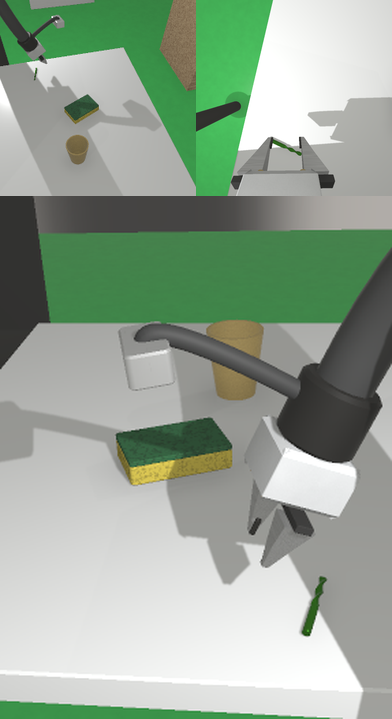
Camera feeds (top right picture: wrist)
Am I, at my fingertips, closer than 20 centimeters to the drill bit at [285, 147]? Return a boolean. true
